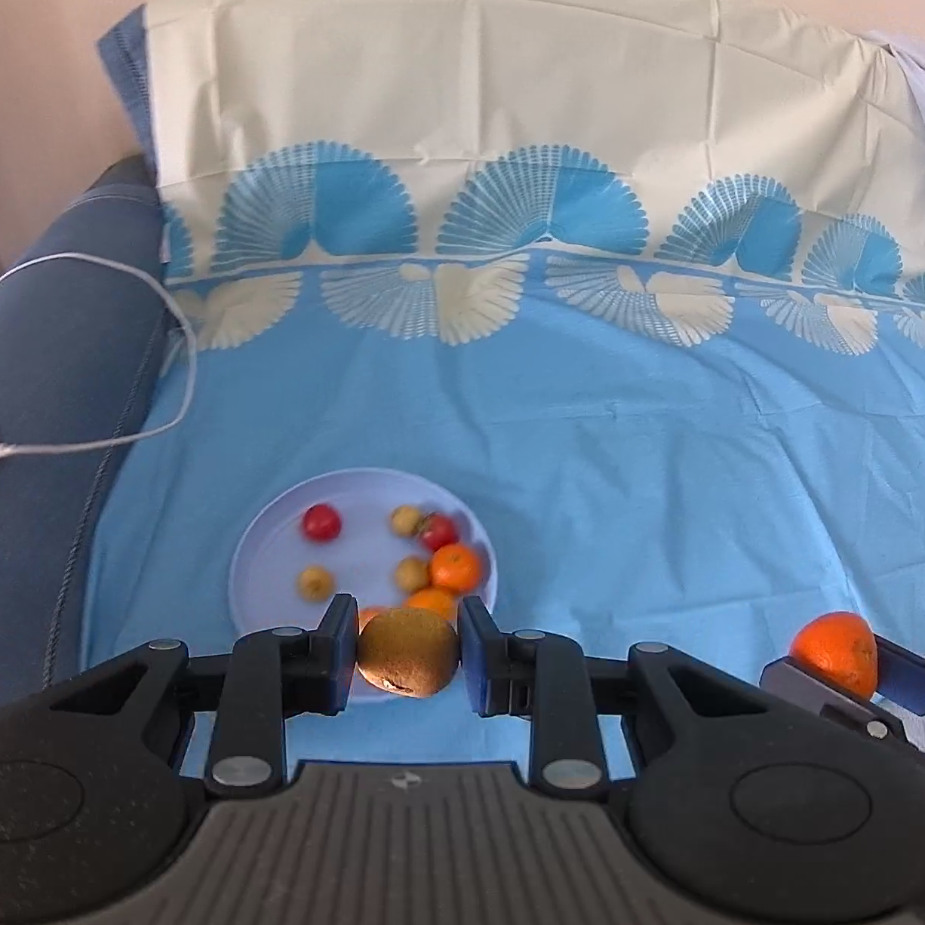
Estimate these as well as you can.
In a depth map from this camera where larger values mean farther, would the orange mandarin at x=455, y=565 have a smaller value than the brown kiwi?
no

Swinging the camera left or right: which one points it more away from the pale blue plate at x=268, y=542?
right

